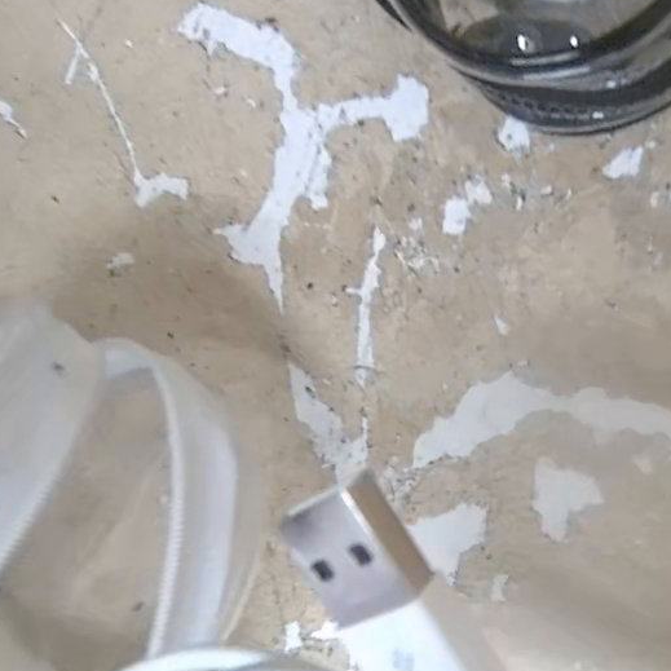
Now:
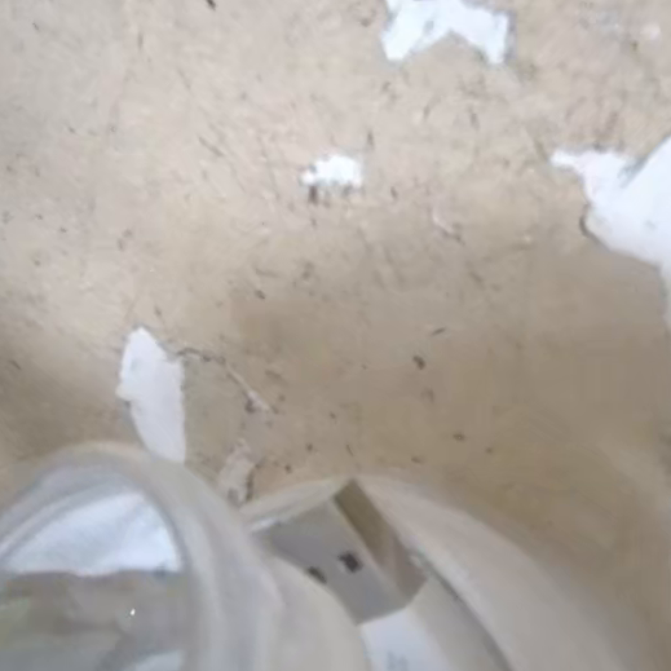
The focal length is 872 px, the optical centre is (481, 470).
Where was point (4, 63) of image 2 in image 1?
out of view
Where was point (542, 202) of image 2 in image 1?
[212, 251]
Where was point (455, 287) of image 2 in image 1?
[181, 297]
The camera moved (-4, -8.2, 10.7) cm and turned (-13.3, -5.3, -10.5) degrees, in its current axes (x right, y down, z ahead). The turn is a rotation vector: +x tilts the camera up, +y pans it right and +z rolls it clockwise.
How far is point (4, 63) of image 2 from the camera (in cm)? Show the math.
In image 1: out of view, so can't triangulate
Depth by eye ≈ 12.2 cm
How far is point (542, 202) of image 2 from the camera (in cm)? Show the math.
In image 1: (212, 251)
Lens distortion: small, but non-square pixels can throw off triangulation
Depth by eye ≈ 9.7 cm
